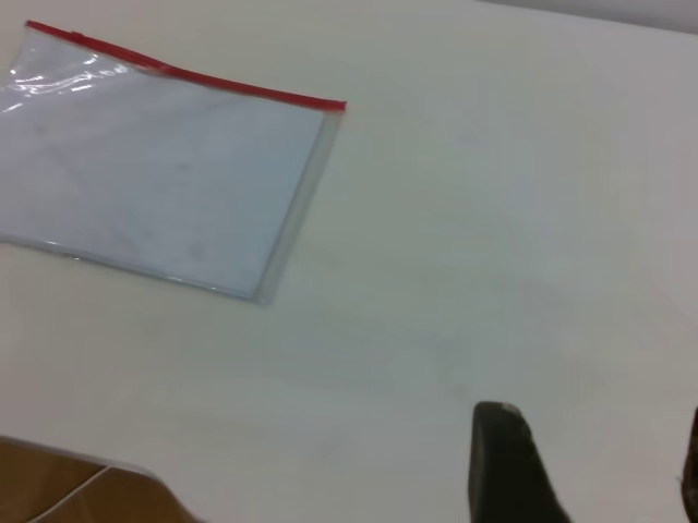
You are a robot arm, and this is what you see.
- Hey, which is nearer the camera, the point at (47,429) or the point at (287,149)?
- The point at (47,429)
- How far is the bag at (165,185) from me, looking through this camera?
- 59.3 cm
- Does the gap between the lens and the point at (206,195) exceed 100 cm? Yes or no?
- No
- Which is the closer of the two, the point at (161,429) or the point at (70,72)?
- The point at (161,429)
